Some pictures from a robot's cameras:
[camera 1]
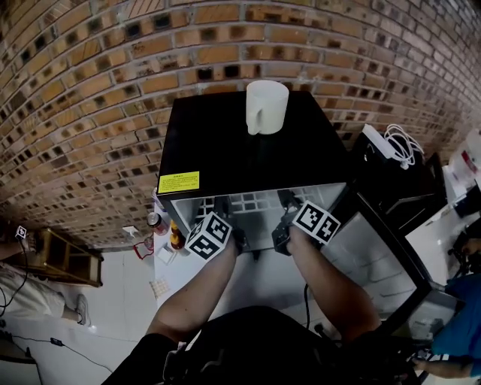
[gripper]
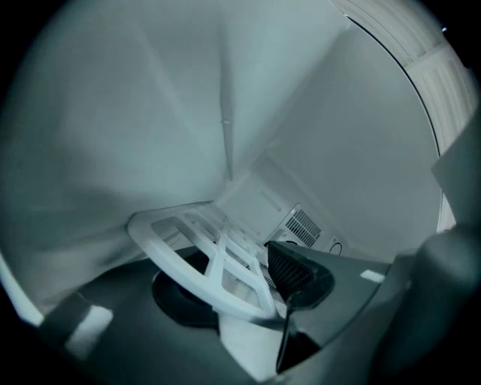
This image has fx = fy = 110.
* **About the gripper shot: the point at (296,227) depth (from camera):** 210 mm.
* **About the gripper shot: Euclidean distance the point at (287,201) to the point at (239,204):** 94 mm.
